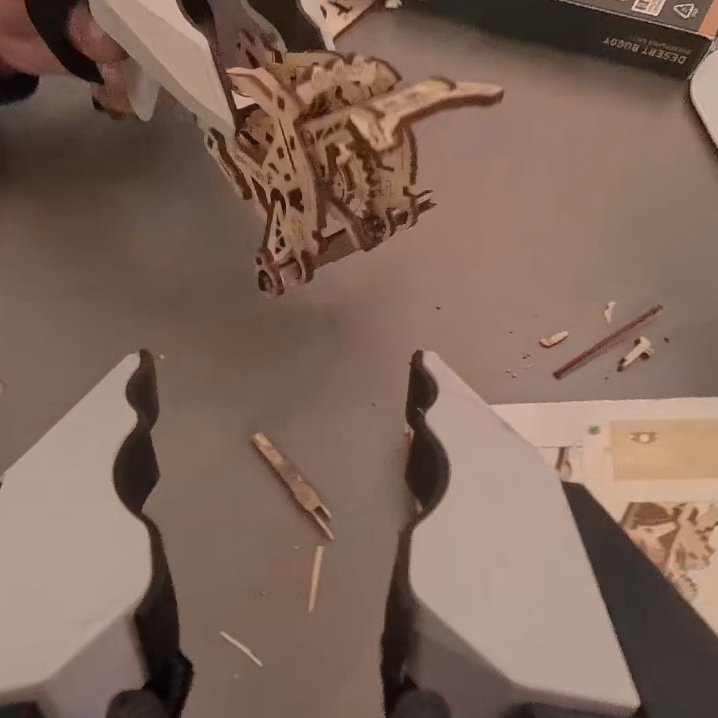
nearer to lens (the spot at pixel x=110, y=600 / the spot at pixel x=272, y=542): The spot at pixel x=110, y=600.
the spot at pixel x=516, y=185 distance from lens: 297 mm.
sensor-to-spot at pixel x=475, y=102 distance: 179 mm.
the spot at pixel x=710, y=340 or the spot at pixel x=307, y=247 in front: The spot at pixel x=307, y=247.
